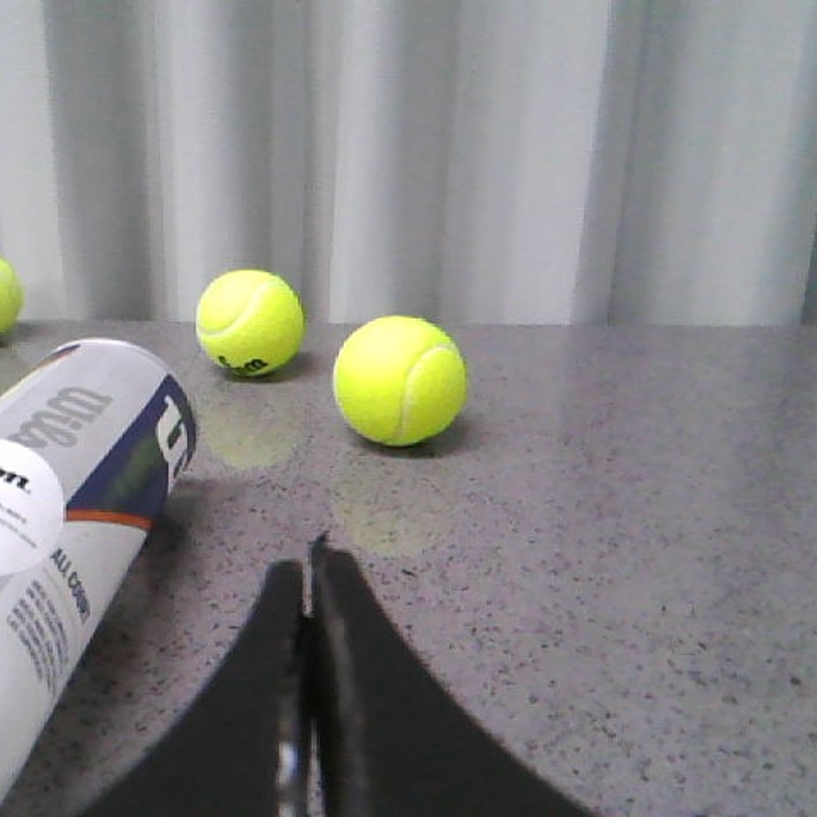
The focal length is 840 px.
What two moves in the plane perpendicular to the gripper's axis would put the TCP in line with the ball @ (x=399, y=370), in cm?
right: 4.4 cm, then down: 6.2 cm
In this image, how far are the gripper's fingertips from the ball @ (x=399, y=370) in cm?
29.3 cm
